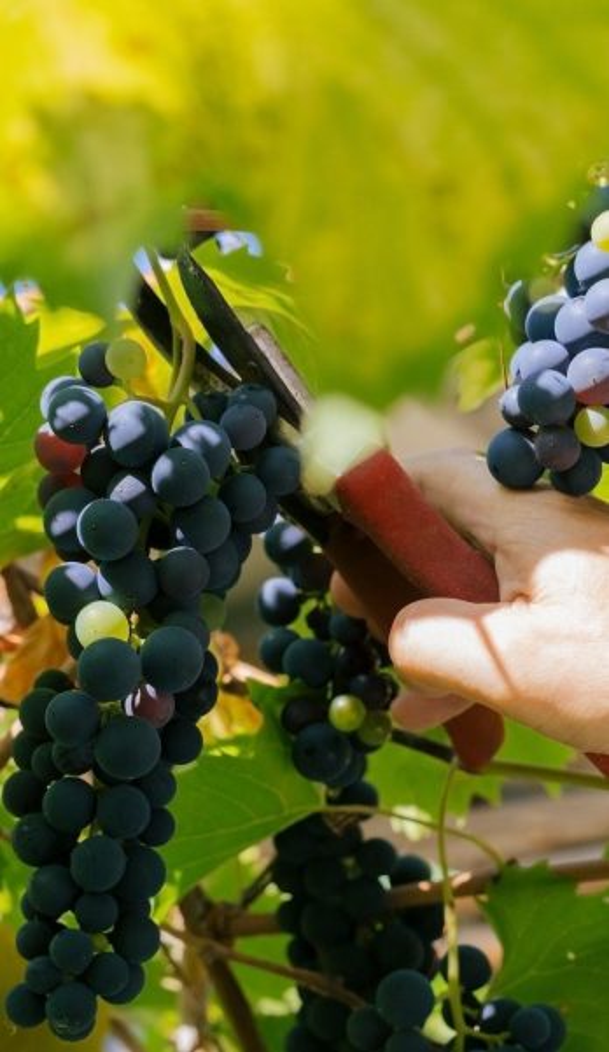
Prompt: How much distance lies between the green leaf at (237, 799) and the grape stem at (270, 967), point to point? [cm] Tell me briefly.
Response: About 4.7 cm, straight-line.

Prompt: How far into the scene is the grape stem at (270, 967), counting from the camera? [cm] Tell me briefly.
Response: 63.6 cm.

